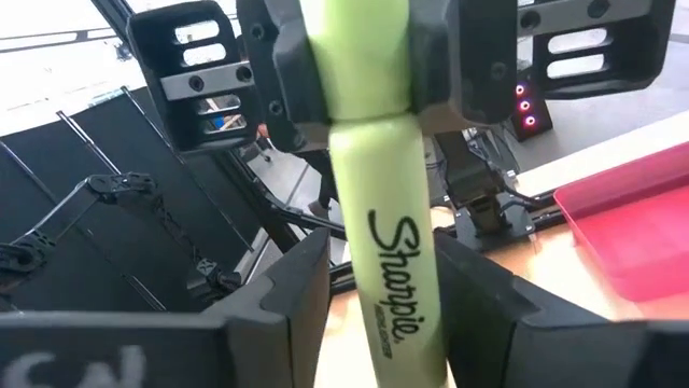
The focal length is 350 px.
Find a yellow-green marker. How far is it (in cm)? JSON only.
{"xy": [355, 27], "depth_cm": 5.7}
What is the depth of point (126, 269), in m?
2.16
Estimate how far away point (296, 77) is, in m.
0.06
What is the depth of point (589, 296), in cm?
44.4
